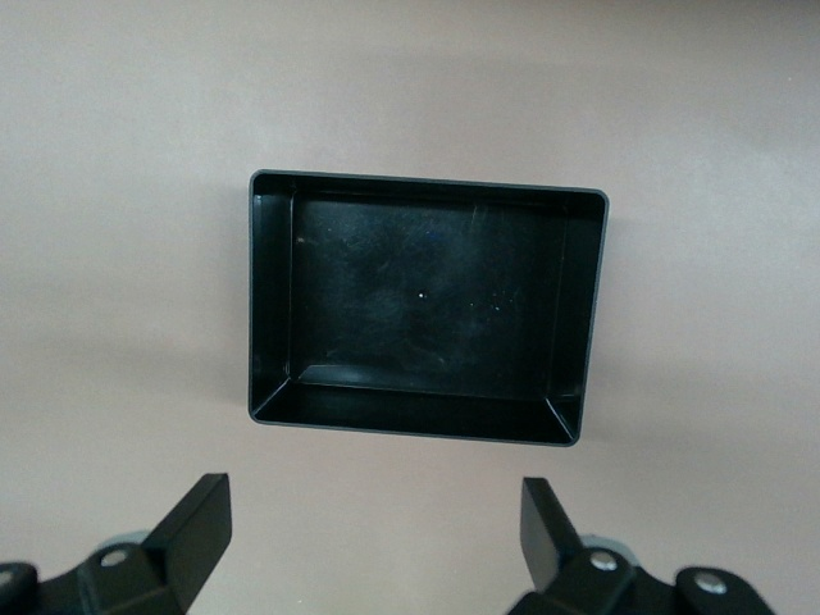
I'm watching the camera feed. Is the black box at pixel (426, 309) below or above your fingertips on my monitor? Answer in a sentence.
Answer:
The black box at pixel (426, 309) appears above the fingertips in the photo.
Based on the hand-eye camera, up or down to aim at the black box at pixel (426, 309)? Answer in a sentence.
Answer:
To line up on the black box, the camera view shows the gripper should go up.
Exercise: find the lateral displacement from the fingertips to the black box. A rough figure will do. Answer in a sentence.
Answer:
Taken left-right from the claw, the black box is located 3 centimetres to the right.
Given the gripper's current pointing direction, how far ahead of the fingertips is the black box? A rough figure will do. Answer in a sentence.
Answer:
Counting only the direction the gripper points, the black box is ahead of the jaw tips by 40 centimetres.
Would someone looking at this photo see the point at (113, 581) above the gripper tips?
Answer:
No.
